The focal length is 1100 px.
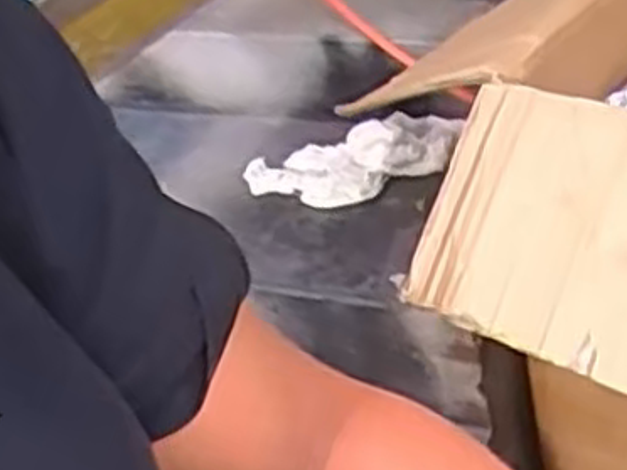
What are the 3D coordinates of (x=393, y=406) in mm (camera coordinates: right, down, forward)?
(31, 64, 422)

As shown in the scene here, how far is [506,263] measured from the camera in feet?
2.425

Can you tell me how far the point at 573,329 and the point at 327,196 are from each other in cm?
39.9

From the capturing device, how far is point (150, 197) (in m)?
0.347

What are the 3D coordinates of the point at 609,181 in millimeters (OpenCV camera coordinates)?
(195, -35, 713)

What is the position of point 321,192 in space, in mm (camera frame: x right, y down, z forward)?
(8, -41, 1065)

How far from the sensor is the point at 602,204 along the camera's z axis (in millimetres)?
713

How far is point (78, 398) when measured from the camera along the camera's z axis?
26.8 cm

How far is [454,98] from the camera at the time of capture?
105.0 centimetres

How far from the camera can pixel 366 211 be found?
1026mm

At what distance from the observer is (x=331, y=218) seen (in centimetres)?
103.9

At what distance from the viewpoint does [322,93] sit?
1.131m

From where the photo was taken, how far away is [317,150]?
1.103 meters
